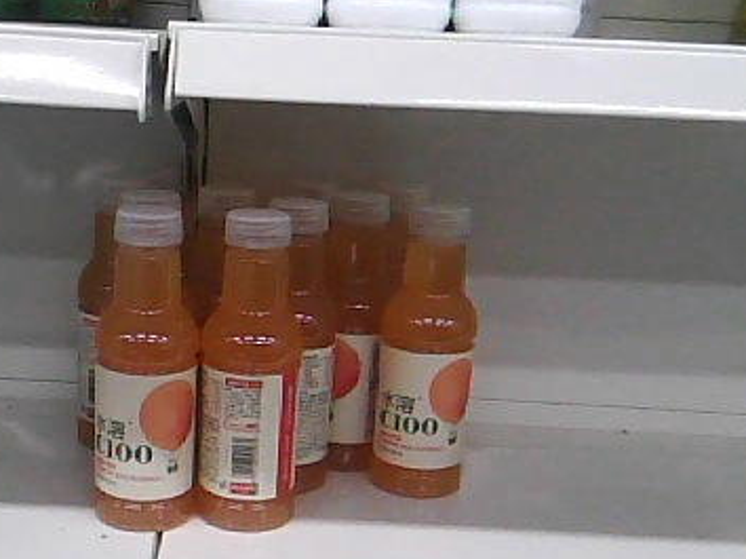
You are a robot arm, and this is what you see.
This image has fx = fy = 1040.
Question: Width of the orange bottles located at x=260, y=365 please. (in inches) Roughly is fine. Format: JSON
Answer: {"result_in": 2}

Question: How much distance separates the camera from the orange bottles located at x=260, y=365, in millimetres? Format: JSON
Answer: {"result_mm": 619}

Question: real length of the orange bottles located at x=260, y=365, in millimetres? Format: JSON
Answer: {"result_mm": 199}

